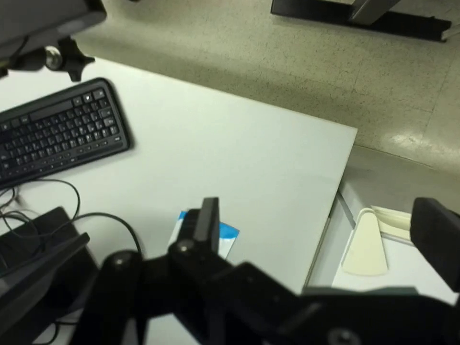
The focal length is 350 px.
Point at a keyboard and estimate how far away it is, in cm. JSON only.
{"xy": [38, 133], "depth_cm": 76.5}
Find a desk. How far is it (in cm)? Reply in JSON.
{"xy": [239, 143], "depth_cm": 76.3}
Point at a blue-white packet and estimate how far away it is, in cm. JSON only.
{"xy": [229, 233], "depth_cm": 81.2}
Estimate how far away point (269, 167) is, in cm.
76.7
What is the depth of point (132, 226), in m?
0.838
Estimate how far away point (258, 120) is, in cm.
74.7
